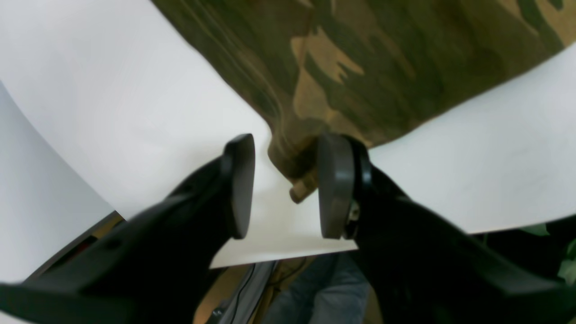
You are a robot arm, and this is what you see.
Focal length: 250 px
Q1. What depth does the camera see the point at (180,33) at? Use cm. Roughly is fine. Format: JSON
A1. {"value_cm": 13}

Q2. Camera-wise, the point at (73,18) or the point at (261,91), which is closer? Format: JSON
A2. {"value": "point at (261,91)"}

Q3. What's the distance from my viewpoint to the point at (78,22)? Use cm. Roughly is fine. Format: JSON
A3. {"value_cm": 17}

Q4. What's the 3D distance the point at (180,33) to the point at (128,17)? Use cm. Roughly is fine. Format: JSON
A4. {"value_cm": 4}

